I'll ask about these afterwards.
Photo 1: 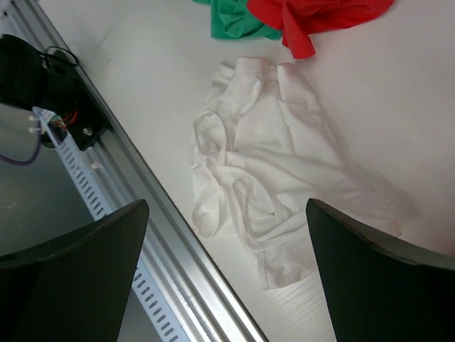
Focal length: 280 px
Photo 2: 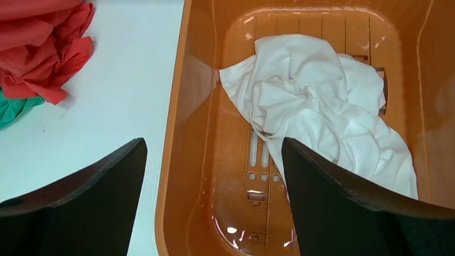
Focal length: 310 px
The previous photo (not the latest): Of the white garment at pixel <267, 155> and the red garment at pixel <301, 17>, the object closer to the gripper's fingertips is the white garment.
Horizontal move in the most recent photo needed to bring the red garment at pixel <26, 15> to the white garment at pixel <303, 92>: right.
